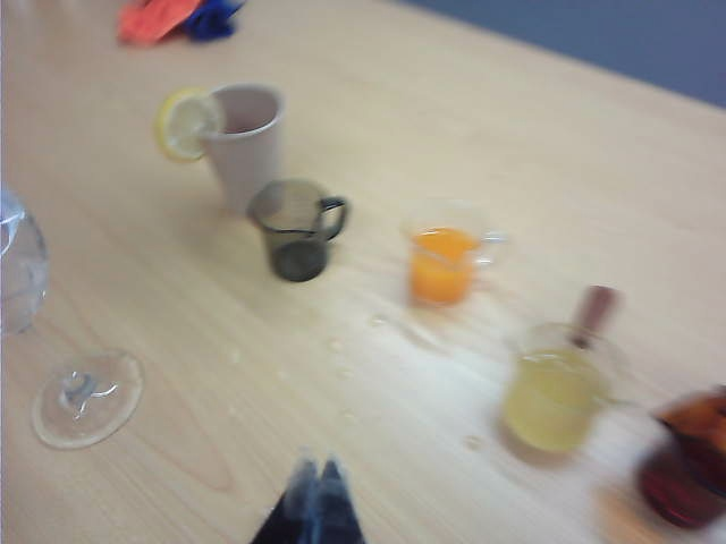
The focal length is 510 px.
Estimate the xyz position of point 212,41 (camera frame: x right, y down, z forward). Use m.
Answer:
(-0.198, -0.290, 0.655)

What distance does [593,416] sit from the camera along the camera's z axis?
29.5 centimetres

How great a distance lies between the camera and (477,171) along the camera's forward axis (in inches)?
19.20

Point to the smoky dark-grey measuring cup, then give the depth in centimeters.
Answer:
(298, 231), 36.9 centimeters

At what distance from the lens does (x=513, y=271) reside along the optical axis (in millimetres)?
412

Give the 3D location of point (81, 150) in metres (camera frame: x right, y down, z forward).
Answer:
(-0.294, -0.123, 0.528)

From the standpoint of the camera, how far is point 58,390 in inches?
14.20

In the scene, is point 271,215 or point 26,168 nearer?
point 271,215

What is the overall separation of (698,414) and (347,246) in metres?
0.269

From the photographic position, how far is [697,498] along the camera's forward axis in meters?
0.265

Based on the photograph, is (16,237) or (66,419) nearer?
(16,237)

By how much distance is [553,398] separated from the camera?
306 mm

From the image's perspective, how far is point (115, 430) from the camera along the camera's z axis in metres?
0.341

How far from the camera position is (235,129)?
17.08 inches

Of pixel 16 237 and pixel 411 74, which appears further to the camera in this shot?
pixel 411 74

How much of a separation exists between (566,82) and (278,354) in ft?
1.442

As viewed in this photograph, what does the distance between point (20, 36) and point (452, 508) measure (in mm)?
780

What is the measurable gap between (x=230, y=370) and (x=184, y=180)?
0.217 m
